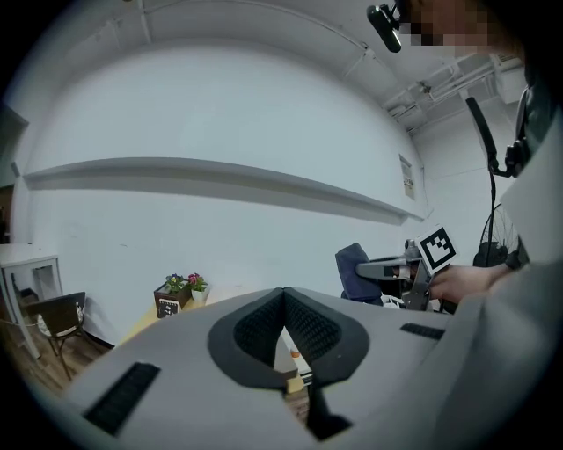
What distance separates pixel (267, 139) from the camera?
A) 1205 mm
B) 391 mm
C) 686 mm
C
Let me know the depth of pixel (274, 193).
A) 1952 mm
B) 1295 mm
C) 860 mm
C
What distance is pixel (189, 148) from the camera at?
A) 2289 mm
B) 548 mm
C) 268 mm
D) 1119 mm
B
Distance from camera to pixel (318, 273) minus distance to pixel (201, 142): what is it?
A) 778 mm
B) 370 mm
B
